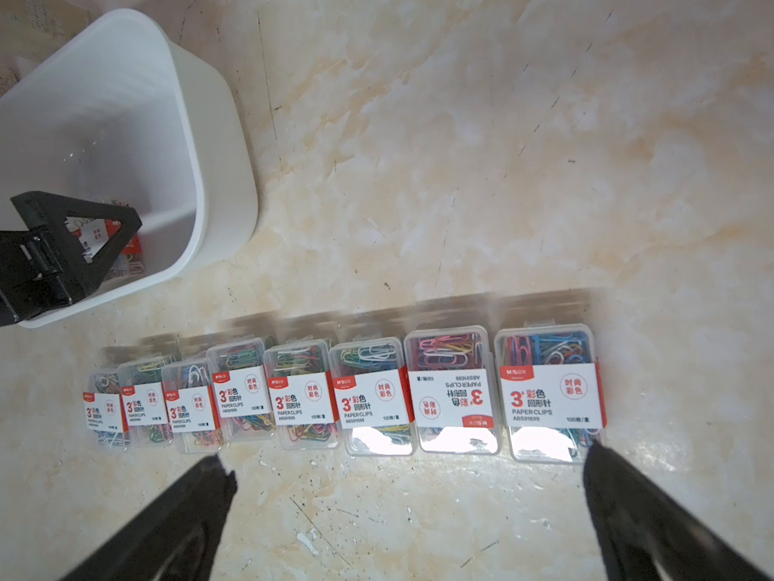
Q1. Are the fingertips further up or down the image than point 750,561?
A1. Up

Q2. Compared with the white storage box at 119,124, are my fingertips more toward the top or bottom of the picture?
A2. Bottom

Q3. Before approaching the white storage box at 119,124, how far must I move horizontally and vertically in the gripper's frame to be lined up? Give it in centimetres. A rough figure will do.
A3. Left: 26 centimetres; up: 5 centimetres

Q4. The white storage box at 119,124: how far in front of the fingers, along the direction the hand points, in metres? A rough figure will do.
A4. 0.29 metres

